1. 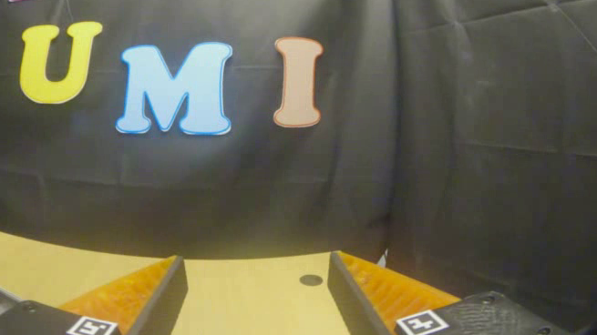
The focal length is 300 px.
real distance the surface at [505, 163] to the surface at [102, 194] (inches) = 47
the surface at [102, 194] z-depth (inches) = 30
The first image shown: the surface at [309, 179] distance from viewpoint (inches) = 38
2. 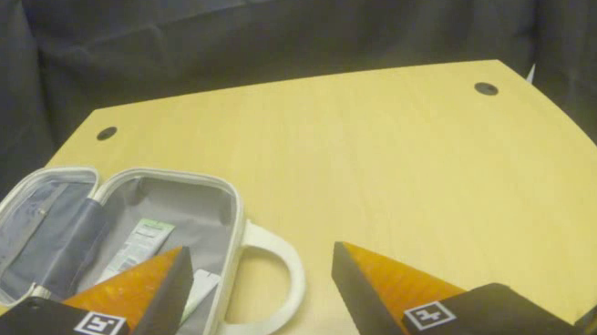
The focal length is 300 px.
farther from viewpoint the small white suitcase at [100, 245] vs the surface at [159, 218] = surface at [159, 218]
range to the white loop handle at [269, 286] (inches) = 12
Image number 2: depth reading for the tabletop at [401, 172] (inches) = 17
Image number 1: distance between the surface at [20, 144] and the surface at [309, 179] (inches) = 41
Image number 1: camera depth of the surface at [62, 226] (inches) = 29
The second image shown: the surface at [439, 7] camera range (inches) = 25
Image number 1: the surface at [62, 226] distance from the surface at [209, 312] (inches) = 25
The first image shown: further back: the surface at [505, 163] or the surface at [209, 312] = surface at [505, 163]
